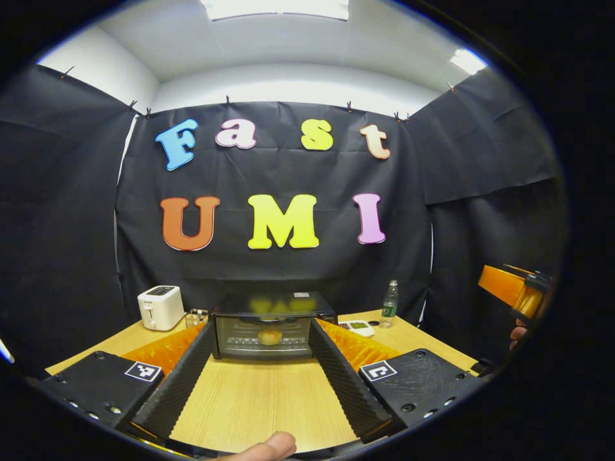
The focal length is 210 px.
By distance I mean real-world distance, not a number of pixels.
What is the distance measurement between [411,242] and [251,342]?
94.2 centimetres

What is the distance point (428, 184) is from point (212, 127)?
1.28 meters

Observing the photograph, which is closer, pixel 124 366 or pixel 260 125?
pixel 124 366

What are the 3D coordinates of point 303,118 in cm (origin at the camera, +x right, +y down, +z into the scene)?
(1.5, -70.2, 98.5)

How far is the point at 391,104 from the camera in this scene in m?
1.21

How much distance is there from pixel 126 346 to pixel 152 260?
0.51 metres

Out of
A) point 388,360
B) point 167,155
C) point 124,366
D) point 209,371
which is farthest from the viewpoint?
point 167,155

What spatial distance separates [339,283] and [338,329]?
83.2 centimetres

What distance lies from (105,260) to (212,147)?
2.715 ft

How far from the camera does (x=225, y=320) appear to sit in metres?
0.40

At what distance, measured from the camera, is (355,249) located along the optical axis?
0.94 metres

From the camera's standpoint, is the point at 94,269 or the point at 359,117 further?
the point at 359,117

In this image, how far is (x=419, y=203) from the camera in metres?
1.04

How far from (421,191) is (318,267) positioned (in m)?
0.79

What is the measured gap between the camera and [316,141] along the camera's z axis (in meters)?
0.99

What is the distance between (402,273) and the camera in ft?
3.22

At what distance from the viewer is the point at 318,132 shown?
3.277 ft

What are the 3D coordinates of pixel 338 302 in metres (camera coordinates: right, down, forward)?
(0.161, 0.384, 0.918)

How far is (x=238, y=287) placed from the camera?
0.82m

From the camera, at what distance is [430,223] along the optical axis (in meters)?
1.03

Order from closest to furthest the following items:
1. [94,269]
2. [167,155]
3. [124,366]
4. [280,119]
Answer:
[124,366] < [94,269] < [167,155] < [280,119]

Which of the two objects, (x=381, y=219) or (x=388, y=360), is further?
(x=381, y=219)

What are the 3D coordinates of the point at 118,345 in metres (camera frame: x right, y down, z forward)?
(-0.536, 0.402, 0.309)
